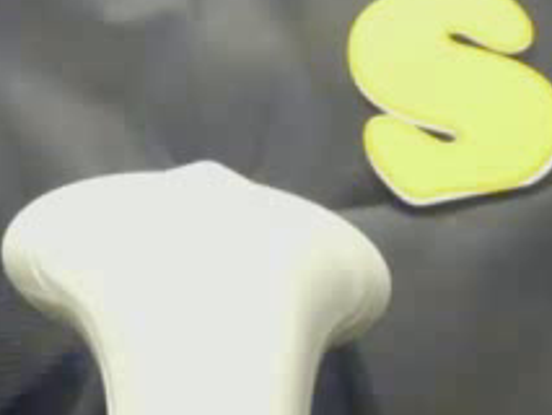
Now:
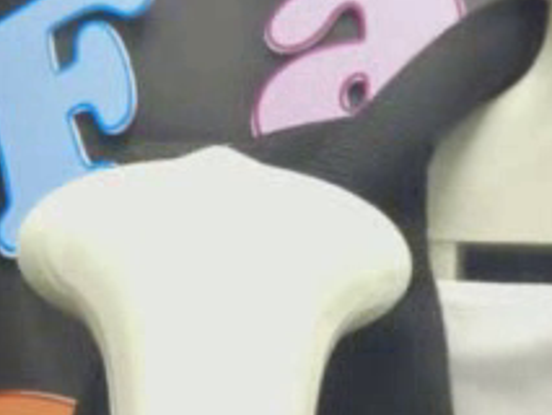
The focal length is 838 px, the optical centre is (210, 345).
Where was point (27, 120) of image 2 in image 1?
out of view
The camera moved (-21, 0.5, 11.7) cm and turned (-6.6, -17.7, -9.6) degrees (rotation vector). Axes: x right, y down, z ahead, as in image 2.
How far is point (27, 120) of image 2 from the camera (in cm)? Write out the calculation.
Same point in image 1: out of view, so can't triangulate
Estimated depth ≈ 95.2 cm
